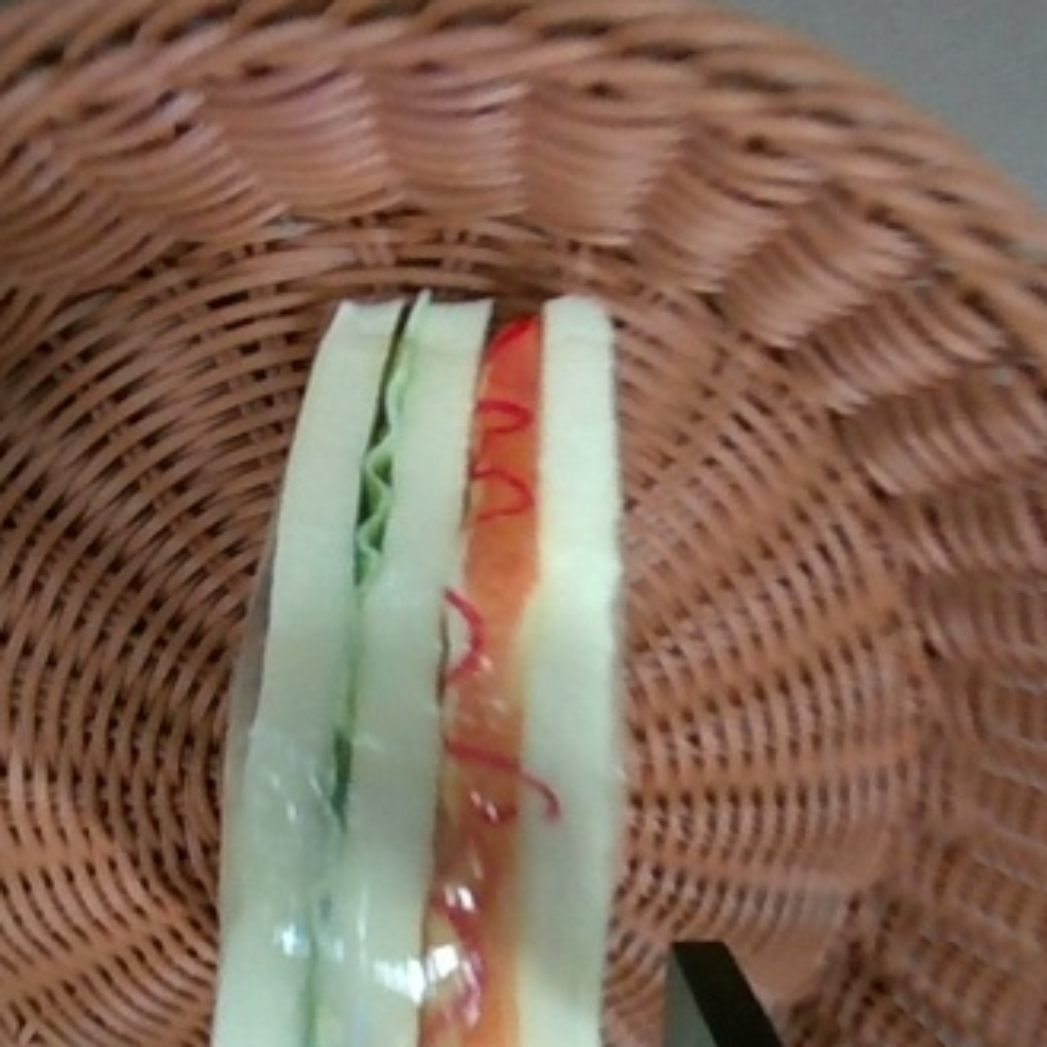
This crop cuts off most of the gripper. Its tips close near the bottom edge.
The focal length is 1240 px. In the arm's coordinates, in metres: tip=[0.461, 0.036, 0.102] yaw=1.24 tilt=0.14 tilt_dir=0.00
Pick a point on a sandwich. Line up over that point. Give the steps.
Sandwich: at (431, 841)
Where the gripper would land: (376, 997)
Offset right in the image: about 0.008 m
Offset up in the image: about 0.021 m
Image right, in the arm's axes = (cos(yaw), sin(yaw)) = (cos(1.24), sin(1.24)) = (0.325, 0.946)
Image up, in the arm's axes = (-sin(yaw), cos(yaw)) = (-0.946, 0.325)
Move = offset right * image right + offset up * image up = 0.008 * (0.325, 0.946) + 0.021 * (-0.946, 0.325) = (-0.017, 0.014) m
New position = tip + move = (0.461, 0.036) + (-0.017, 0.014) = (0.444, 0.050) m
Distance to move = sqrt((-0.017)^2 + 0.014^2) = 0.022 m
Already lined up (within 0.02 m)? 0.022 >= 0.02, so no
